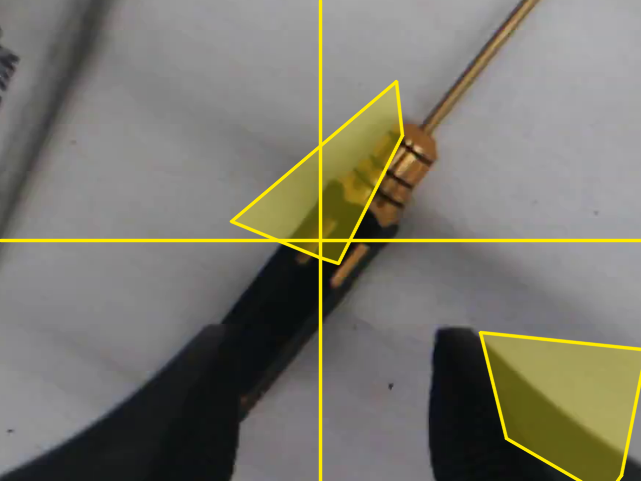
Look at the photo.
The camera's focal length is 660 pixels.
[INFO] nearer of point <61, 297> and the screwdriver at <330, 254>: the screwdriver at <330, 254>
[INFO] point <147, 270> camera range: 6.2 in
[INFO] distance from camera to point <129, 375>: 6.6 in
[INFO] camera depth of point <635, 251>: 5.8 in
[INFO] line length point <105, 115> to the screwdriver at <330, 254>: 2.4 in
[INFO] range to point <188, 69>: 5.7 in
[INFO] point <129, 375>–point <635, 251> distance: 4.9 in
